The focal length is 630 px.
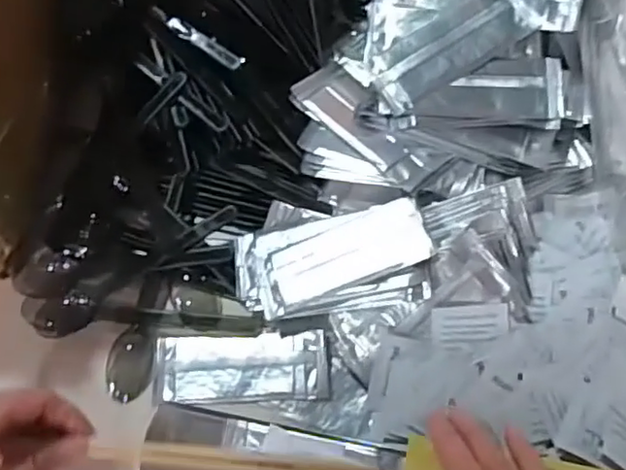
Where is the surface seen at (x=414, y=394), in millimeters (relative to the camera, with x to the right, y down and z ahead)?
(66, 103, 410)

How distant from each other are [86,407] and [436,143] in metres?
0.309

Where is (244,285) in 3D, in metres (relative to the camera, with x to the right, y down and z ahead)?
(-0.049, 0.036, 0.450)

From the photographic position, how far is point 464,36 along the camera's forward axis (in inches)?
17.68

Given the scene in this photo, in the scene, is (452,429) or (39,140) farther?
(39,140)

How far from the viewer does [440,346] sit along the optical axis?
0.413 meters

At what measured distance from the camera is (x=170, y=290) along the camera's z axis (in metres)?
0.468

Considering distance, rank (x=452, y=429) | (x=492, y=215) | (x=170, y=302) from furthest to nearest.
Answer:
(x=170, y=302), (x=492, y=215), (x=452, y=429)

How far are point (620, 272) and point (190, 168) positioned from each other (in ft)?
1.041

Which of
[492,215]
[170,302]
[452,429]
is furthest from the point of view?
[170,302]

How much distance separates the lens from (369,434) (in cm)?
42.9

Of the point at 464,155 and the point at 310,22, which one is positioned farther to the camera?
the point at 310,22

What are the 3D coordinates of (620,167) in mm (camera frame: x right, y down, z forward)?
(229, -50, 472)

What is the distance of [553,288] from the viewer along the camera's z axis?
1.421 ft

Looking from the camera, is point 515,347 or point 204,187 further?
point 204,187

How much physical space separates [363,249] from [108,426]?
0.700 ft

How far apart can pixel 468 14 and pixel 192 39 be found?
20.6 centimetres

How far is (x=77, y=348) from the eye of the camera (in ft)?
1.520

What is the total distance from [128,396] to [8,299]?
4.48 inches

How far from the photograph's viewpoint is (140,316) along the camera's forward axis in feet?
1.530

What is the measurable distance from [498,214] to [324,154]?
0.128 m

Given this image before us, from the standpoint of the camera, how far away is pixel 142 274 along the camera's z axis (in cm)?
46.0

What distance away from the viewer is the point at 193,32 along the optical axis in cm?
48.4
